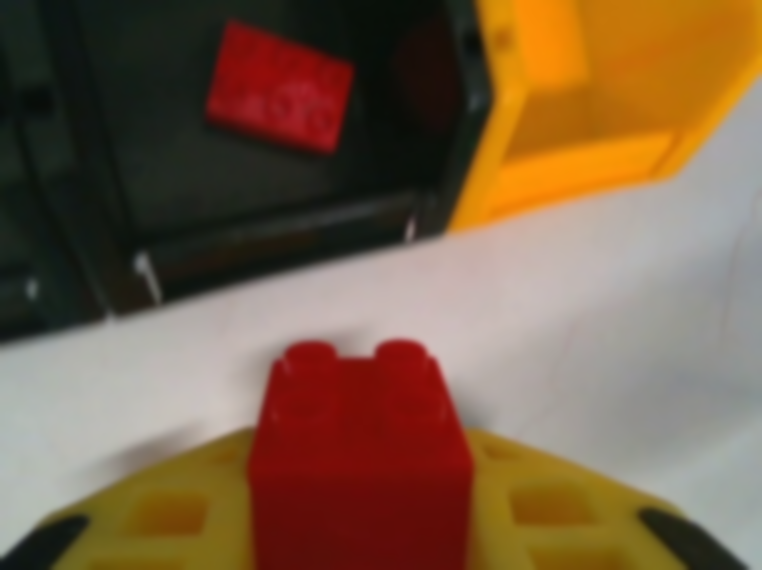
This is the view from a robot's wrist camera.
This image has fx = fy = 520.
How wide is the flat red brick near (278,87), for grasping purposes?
~1.9 inches
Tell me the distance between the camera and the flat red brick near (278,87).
~7.3 inches
